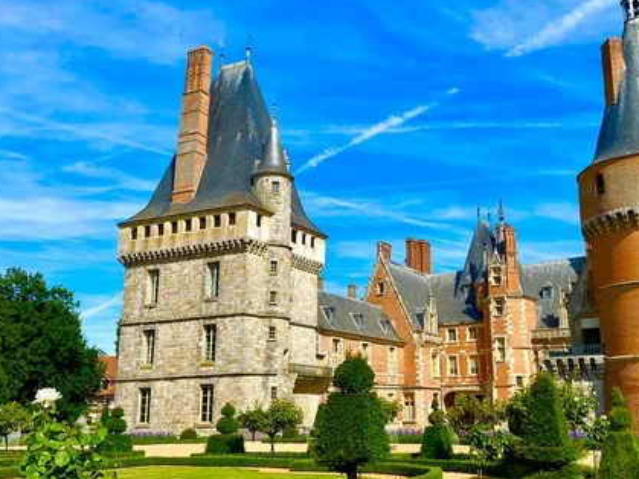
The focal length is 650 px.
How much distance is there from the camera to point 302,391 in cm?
3490

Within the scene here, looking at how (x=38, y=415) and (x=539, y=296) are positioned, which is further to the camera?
(x=539, y=296)

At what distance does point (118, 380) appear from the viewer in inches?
1449

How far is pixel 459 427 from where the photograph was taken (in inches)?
1034

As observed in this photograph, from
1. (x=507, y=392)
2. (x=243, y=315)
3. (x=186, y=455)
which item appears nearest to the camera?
(x=186, y=455)

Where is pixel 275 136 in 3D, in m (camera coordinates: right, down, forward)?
(-2.40, -5.63, 36.20)

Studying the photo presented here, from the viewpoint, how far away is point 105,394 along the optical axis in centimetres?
6772

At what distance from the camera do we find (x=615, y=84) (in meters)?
29.5

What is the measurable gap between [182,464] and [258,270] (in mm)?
12722

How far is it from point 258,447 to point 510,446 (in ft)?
63.9

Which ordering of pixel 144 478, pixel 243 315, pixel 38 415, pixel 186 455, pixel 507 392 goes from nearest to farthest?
pixel 38 415
pixel 144 478
pixel 186 455
pixel 243 315
pixel 507 392

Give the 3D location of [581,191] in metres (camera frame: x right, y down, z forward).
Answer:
(12.00, -2.20, 29.23)

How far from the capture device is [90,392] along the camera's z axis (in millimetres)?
44632

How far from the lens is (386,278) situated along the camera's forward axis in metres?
47.2

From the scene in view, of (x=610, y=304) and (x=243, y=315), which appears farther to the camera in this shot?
(x=243, y=315)

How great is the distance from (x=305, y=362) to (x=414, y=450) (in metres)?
9.59

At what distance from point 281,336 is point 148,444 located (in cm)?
825

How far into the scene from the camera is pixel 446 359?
153ft

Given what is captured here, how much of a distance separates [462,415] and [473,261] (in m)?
23.8

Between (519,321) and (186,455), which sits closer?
(186,455)

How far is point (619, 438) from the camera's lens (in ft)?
44.2

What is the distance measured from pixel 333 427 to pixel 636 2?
101 ft

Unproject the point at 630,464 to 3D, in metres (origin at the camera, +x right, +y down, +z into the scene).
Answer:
(6.59, 4.77, 13.29)
